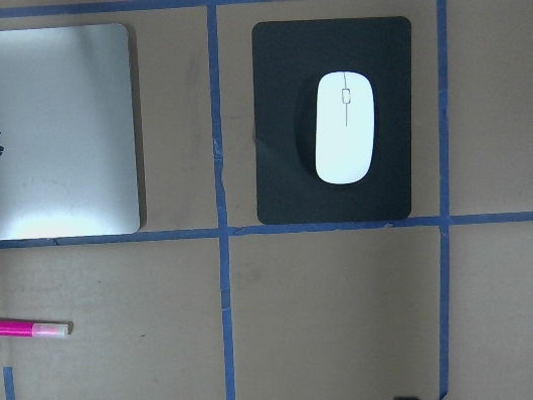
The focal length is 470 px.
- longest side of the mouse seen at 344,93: 11.2 centimetres
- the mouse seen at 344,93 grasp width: 5.8 centimetres
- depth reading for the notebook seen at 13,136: 49.0 centimetres
